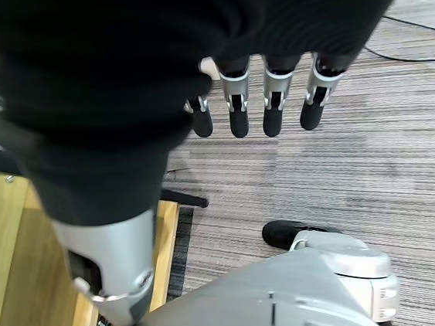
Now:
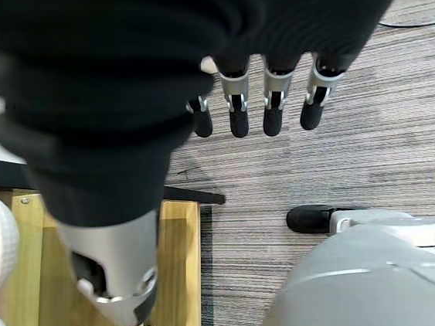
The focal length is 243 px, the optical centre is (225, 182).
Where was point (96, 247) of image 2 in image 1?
on the gripper
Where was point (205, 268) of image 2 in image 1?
[178, 269]
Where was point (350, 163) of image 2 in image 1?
[330, 184]
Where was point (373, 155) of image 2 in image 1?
[353, 180]
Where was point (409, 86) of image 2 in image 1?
[397, 118]
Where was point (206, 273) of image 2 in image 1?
[178, 273]
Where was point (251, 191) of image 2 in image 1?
[233, 199]
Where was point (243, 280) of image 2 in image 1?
hidden
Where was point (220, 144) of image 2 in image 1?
[211, 149]
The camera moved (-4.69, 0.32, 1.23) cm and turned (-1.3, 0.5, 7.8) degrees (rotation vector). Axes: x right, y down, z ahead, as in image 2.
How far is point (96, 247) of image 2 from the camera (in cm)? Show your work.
Same point in image 1: it moves with the camera, so can't triangulate
Estimated depth ≈ 6.0 cm
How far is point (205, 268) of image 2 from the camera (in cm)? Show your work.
Same point in image 1: (178, 269)
Lens distortion: small
With the camera's turn undone = (178, 269) rotated by (1.3, -0.5, -7.8) degrees = (188, 269)
Disparity in x = 188 - 205 = -17 px
Pixels from centre = 188 - 225 = -37 px
Depth = (focal length × move right - pixels from centre × move ahead) / disparity = (243 × (-4.69) - (-37) × 1.23) / (-17) = (-1139.67 - (-45.51)) / (-17) = -1094.16 / (-17) = 64.4 cm
